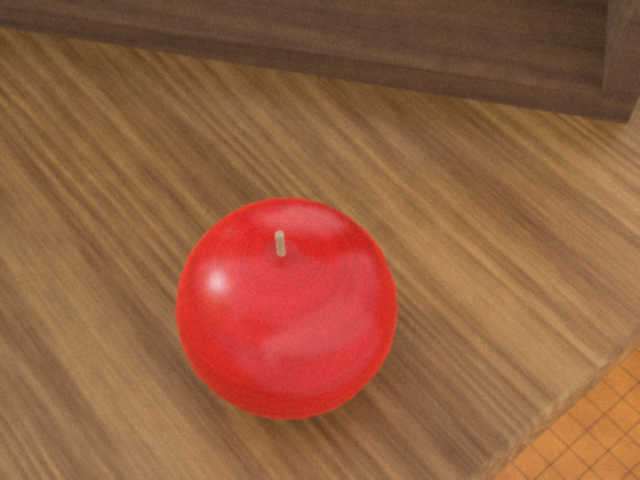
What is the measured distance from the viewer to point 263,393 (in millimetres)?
255

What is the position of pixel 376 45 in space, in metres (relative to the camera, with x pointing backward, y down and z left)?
(-0.374, -0.085, -0.025)

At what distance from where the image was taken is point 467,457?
287mm

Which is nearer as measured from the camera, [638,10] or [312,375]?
[312,375]

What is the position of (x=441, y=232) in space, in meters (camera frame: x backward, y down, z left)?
(-0.337, -0.003, -0.048)

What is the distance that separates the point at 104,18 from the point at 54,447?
196mm

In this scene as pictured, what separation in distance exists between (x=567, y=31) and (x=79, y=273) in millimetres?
233

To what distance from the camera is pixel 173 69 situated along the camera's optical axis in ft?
1.273

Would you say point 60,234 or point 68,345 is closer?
point 68,345

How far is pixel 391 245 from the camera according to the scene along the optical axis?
334 millimetres

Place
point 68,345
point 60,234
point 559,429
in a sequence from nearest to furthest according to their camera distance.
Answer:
1. point 68,345
2. point 60,234
3. point 559,429

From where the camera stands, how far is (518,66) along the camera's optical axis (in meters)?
0.366

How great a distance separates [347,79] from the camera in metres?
0.382

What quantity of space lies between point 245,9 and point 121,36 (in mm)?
58

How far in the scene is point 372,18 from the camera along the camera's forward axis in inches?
15.10

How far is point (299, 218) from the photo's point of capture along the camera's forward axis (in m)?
0.263

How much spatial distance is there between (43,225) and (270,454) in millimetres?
134

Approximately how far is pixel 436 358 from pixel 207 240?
0.317ft

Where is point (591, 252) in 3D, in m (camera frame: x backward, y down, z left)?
(-0.330, 0.005, -0.105)

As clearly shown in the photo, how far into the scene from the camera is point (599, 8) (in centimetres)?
38.4

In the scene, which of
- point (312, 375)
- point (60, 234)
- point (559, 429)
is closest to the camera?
point (312, 375)

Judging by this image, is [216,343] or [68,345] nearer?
[216,343]

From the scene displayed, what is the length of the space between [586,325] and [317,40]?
0.550ft
